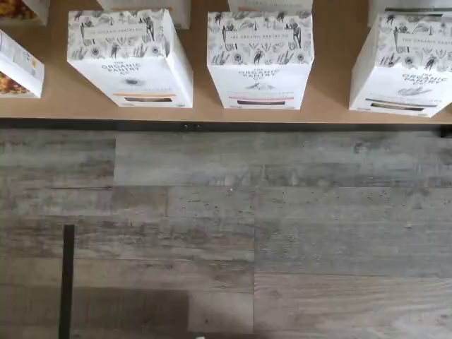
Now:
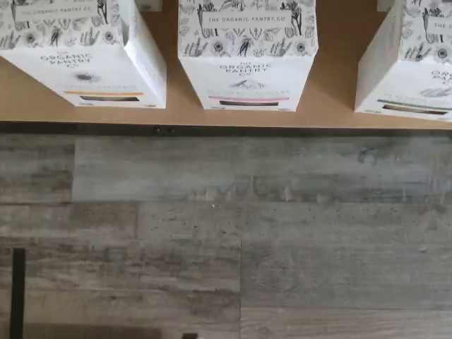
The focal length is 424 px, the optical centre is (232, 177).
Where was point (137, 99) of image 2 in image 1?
[170, 100]
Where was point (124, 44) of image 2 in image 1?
[166, 56]
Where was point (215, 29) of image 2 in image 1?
[235, 44]
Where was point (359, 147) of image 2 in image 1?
[354, 140]
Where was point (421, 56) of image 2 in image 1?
[392, 63]
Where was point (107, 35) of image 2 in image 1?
[154, 49]
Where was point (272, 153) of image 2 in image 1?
[281, 145]
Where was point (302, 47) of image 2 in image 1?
[301, 57]
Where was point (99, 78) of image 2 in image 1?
[143, 83]
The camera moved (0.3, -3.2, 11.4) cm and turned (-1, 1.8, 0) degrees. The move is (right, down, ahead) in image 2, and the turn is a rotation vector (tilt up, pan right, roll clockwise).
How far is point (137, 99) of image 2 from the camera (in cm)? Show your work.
Match in image 1: (170, 100)
Lens distortion: small
Corrected for the turn = (170, 100) rotated by (1, -1.8, 0) degrees = (156, 92)
Shift in x = 156 - 137 = 19 px
Pixels from centre = 156 - 232 = -76 px
Depth = (focal length * move right - pixels from centre * move ahead) / shift = (424 * 0.3 - (-76) * 11.4) / 19 = (127.2 - (-866.4)) / 19 = 993.6 / 19 = 52.3 cm
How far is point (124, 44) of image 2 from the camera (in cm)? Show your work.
Match in image 1: (166, 56)
Lens distortion: small
Corrected for the turn = (166, 56) rotated by (1, -1.8, 0) degrees = (152, 47)
Shift in x = 152 - 124 = 28 px
Pixels from centre = 152 - 232 = -80 px
Depth = (focal length * move right - pixels from centre * move ahead) / shift = (424 * 0.3 - (-80) * 11.4) / 28 = (127.2 - (-912)) / 28 = 1039.2 / 28 = 37.1 cm
